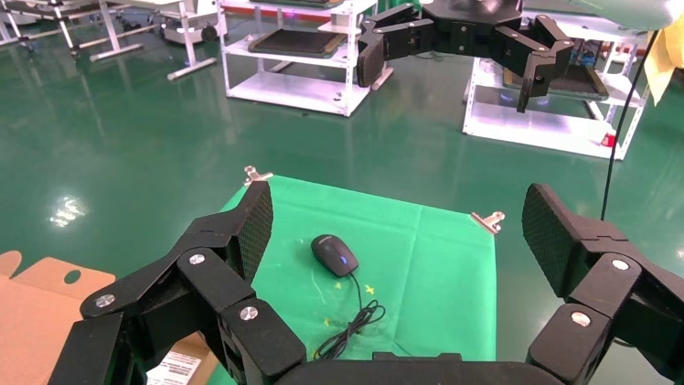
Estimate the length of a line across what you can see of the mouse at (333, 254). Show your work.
True size ≈ 5.4 cm
Edges: (323, 265), (344, 244)
Size in the image = √((344 − 323)² + (265 − 244)²) = 30 px
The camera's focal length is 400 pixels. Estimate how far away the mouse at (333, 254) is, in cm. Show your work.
Depth = focal length × true size ÷ size in the image = 400 × 5.4 ÷ 30 = 72.0 cm
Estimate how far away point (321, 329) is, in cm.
63.5
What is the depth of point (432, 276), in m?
0.74
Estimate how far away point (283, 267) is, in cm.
74.1
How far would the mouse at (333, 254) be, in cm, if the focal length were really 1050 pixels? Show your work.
Depth = focal length × true size ÷ size in the image = 1050 × 5.4 ÷ 30 = 189.0 cm
